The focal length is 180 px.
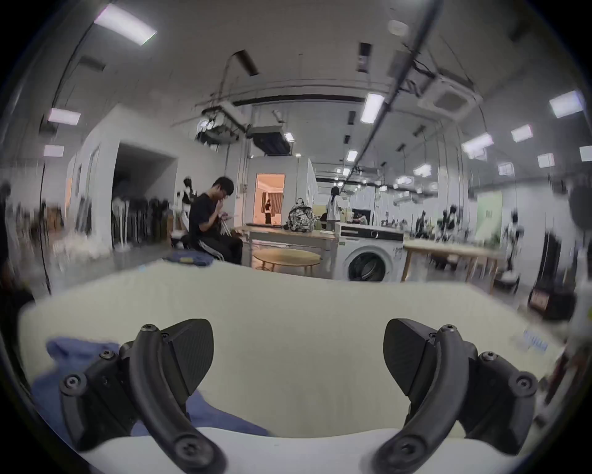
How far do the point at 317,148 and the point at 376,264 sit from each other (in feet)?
26.436

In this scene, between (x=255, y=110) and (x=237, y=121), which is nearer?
(x=237, y=121)

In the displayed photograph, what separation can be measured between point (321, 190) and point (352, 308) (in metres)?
8.087

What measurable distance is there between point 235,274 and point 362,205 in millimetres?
7896

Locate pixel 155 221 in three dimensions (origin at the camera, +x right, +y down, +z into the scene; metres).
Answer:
(-3.641, -0.401, 3.578)

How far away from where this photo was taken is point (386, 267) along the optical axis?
140.8 centimetres

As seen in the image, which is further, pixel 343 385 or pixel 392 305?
pixel 392 305

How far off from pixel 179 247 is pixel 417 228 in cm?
769.0

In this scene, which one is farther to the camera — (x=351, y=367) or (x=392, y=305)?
(x=392, y=305)

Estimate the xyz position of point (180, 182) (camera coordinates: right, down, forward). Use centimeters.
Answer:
(-329.1, -156.9, 415.9)

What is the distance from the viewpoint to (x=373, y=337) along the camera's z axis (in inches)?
17.59

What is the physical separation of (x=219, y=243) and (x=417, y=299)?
1623 millimetres

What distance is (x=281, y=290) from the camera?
74.7 centimetres

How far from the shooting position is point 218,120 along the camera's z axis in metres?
4.479

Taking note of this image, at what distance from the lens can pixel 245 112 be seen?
5.184 m

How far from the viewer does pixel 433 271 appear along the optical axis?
11.139ft

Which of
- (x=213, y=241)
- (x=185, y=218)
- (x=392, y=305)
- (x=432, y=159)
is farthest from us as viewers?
(x=432, y=159)

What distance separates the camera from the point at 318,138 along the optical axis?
7842 millimetres

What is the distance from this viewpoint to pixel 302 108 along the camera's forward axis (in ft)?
18.822

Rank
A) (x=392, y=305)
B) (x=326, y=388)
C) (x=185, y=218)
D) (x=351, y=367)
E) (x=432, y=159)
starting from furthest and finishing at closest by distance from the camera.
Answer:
(x=432, y=159) → (x=185, y=218) → (x=392, y=305) → (x=351, y=367) → (x=326, y=388)

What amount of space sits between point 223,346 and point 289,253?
1665 mm

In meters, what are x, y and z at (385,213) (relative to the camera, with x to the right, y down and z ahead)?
(4.195, -1.122, 7.542)

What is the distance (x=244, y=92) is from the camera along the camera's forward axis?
3.593 metres
